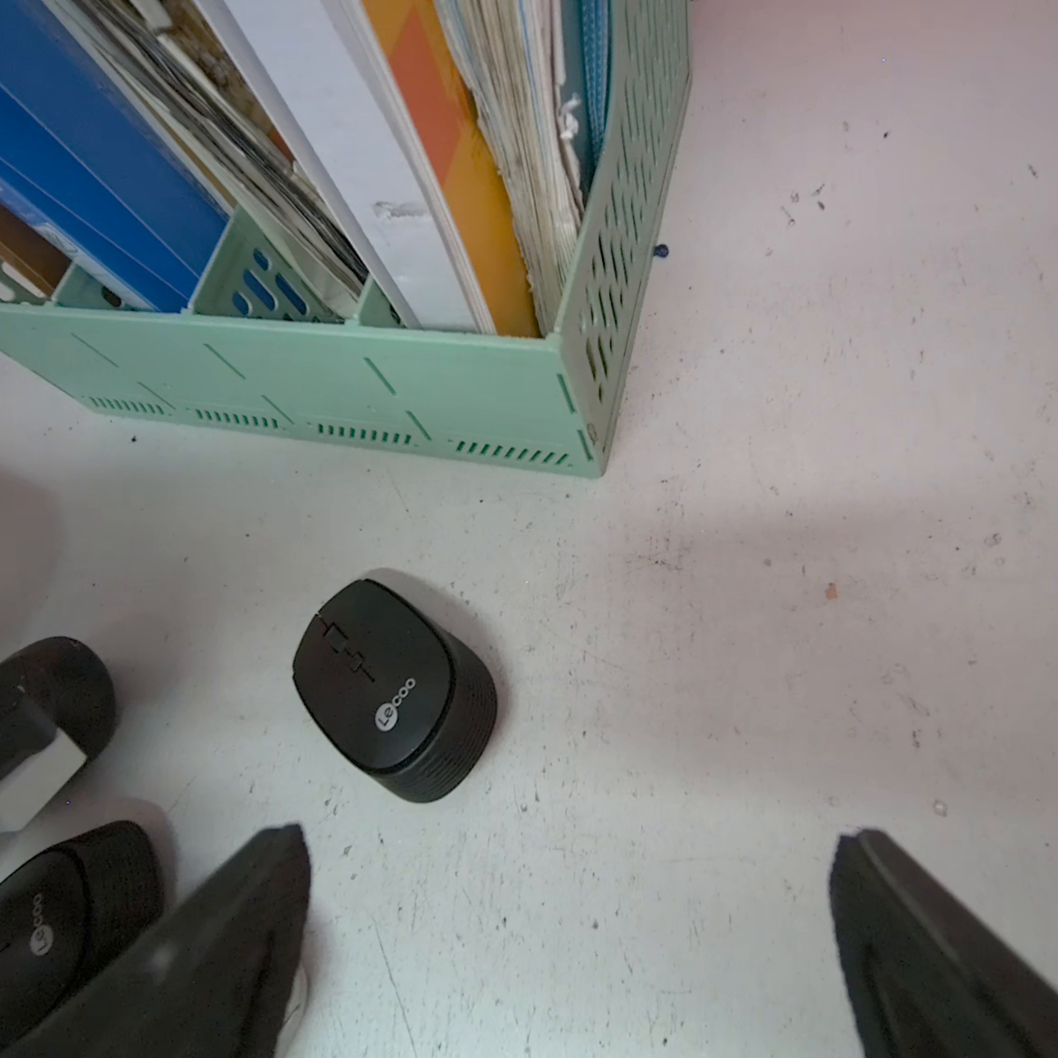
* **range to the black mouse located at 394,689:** 9.0 inches
